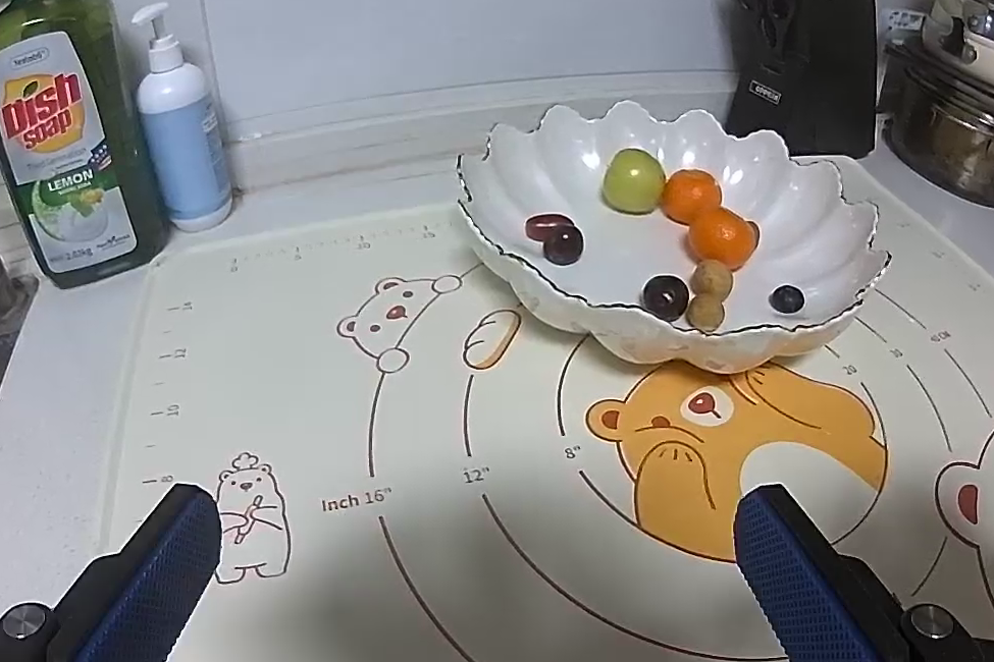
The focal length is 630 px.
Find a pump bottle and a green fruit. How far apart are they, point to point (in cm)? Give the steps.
Pump bottle: pixel (181, 128), depth ≈ 42.1 cm
Green fruit: pixel (635, 179), depth ≈ 44.8 cm
Offset across the image ≈ 34.2 cm
Depth offset = 44.8 - 42.1 = 2.7 cm
Distance = sqrt(offset across the image^2 + depth offset^2) = sqrt(34.2^2 + 2.7^2) = 34.3 cm
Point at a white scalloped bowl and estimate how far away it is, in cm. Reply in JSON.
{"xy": [820, 208], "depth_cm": 41.0}
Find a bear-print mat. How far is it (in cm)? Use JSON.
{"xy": [383, 640], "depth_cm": 23.2}
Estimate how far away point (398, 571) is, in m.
0.26
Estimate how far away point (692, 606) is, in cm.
23.9
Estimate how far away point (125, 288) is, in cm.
42.2
